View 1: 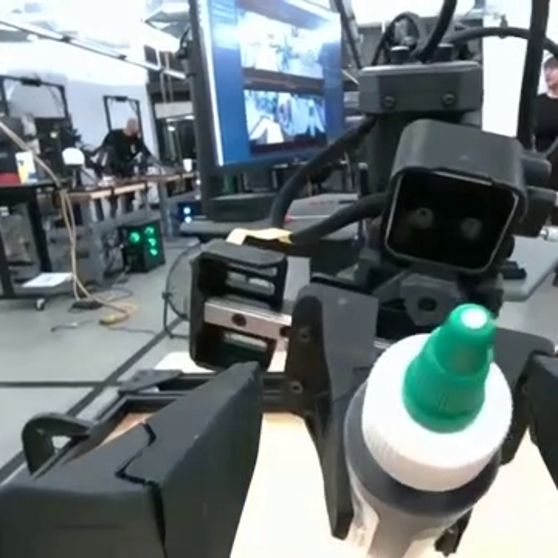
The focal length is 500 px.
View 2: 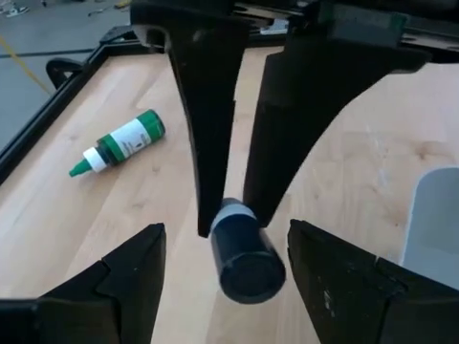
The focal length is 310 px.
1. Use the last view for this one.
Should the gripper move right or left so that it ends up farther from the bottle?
right
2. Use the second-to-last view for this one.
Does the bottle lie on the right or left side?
right
